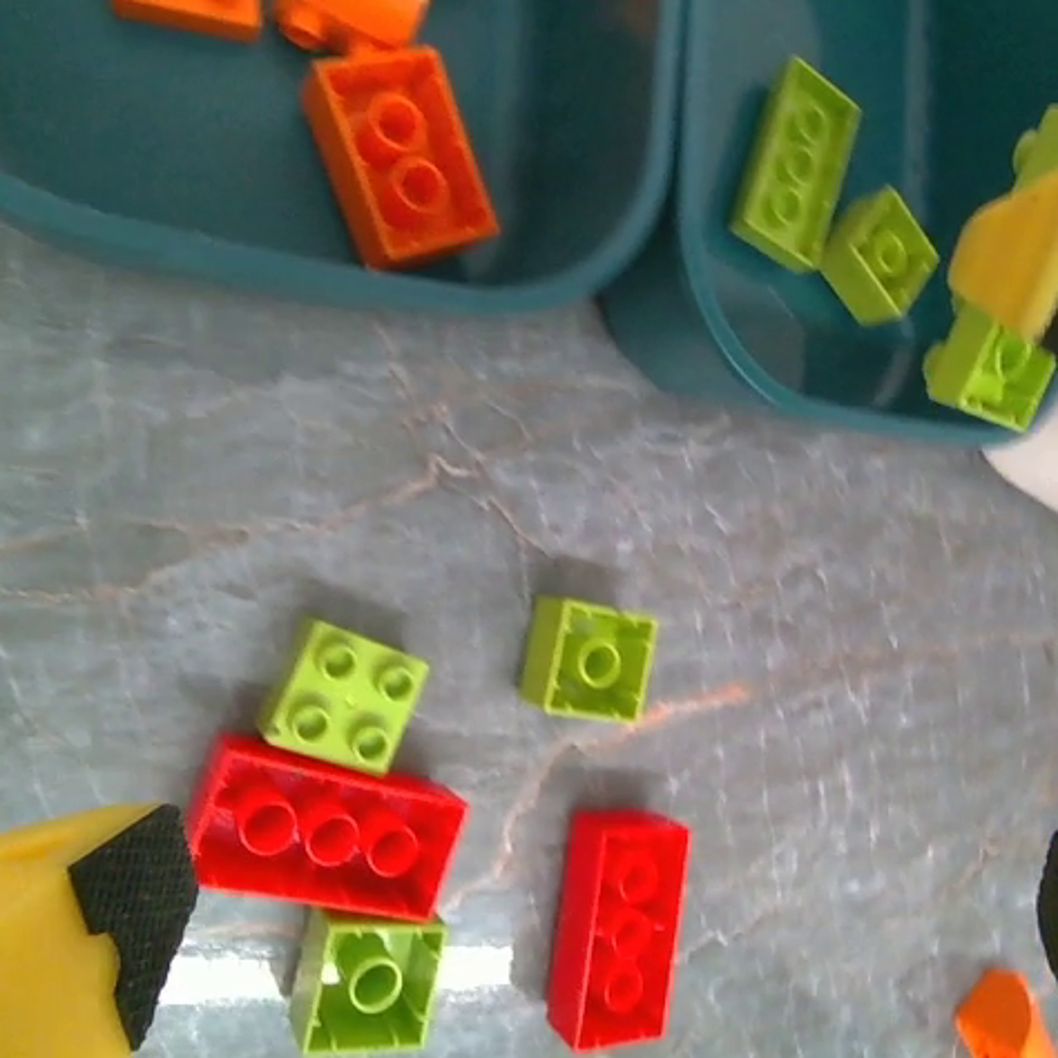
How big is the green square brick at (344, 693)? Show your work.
Real span ≈ 3.1 cm
Endpoints: (320, 756), (367, 638)
Span in pixels = √((367 − 320)² + (756 − 638)²) = 127 px
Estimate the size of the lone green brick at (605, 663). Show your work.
Real span ≈ 3.7 cm
Endpoints: (526, 650), (651, 671)
Span in pixels = √((651 − 526)² + (671 − 650)²) = 127 px
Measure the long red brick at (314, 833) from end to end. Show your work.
Real span ≈ 6.6 cm
Endpoints: (192, 803), (447, 866)
Span in pixels = √((447 − 192)² + (866 − 803)²) = 263 px
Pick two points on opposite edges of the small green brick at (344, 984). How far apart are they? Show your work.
Real span ≈ 3.6 cm
Endpoints: (294, 981), (435, 992)
Span in pixels = √((435 − 294)² + (992 − 981)²) = 141 px
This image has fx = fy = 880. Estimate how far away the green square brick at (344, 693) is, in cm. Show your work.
Depth = focal length × real span / span in pixels = 880 × 3.1 / 127 = 21.5 cm
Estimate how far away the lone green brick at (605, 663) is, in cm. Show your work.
Depth = focal length × real span / span in pixels = 880 × 3.7 / 127 = 25.6 cm
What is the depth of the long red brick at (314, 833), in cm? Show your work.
Depth = focal length × real span / span in pixels = 880 × 6.6 / 263 = 22.1 cm
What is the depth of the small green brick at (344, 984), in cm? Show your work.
Depth = focal length × real span / span in pixels = 880 × 3.6 / 141 = 22.5 cm
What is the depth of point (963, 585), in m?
0.36
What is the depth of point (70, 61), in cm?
20.1
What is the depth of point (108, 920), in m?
0.08
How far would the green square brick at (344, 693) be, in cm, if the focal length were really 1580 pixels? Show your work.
Depth = focal length × real span / span in pixels = 1580 × 3.1 / 127 = 38.6 cm
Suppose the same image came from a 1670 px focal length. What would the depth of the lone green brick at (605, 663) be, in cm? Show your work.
Depth = focal length × real span / span in pixels = 1670 × 3.7 / 127 = 48.7 cm
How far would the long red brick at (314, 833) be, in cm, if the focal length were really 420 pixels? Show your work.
Depth = focal length × real span / span in pixels = 420 × 6.6 / 263 = 10.5 cm
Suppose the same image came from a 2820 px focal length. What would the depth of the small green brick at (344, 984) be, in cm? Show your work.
Depth = focal length × real span / span in pixels = 2820 × 3.6 / 141 = 72.0 cm
